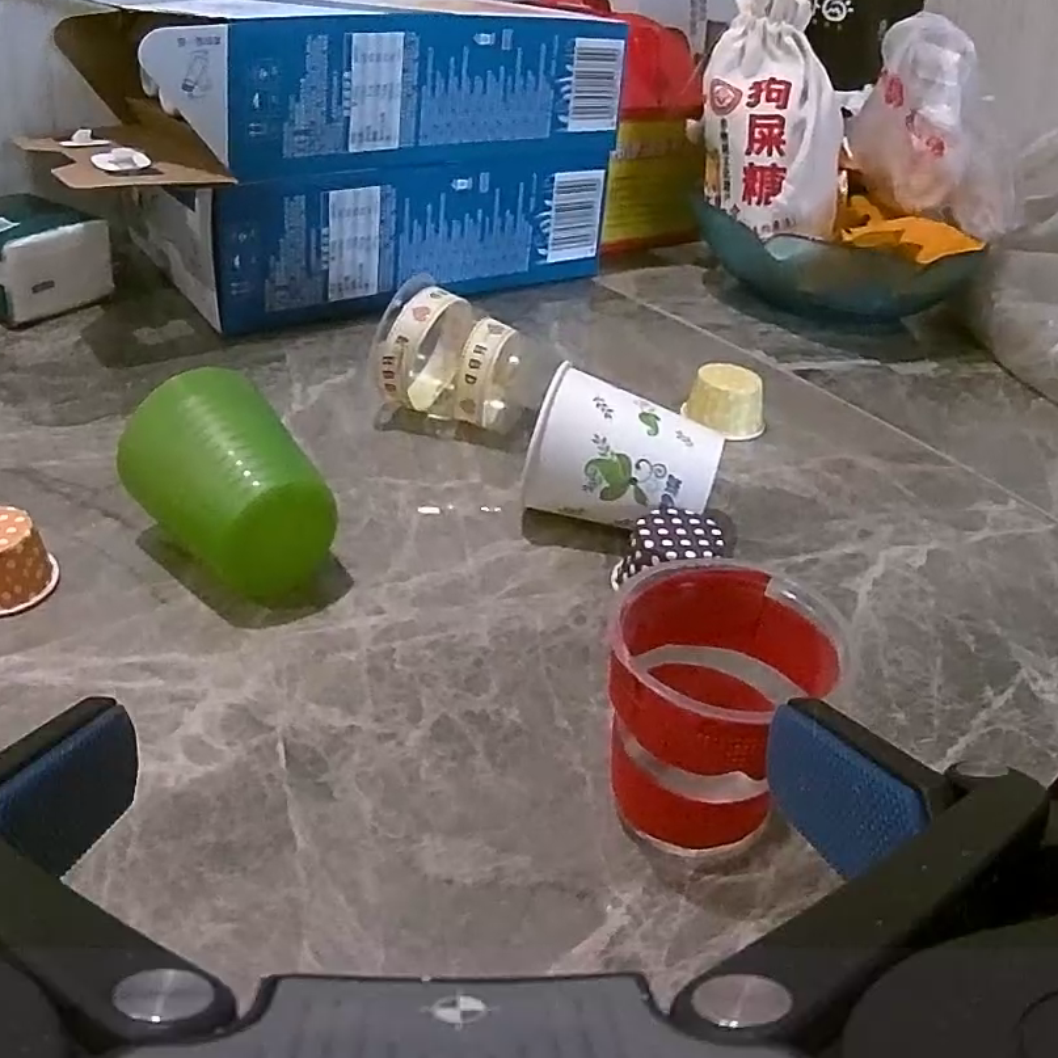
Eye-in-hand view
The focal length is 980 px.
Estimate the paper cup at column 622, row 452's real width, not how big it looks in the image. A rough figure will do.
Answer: 0.06 m
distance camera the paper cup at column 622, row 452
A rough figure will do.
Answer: 0.42 m
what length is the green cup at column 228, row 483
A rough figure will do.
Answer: 0.11 m
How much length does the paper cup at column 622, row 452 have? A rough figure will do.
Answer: 0.08 m
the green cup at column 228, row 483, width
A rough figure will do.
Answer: 0.07 m
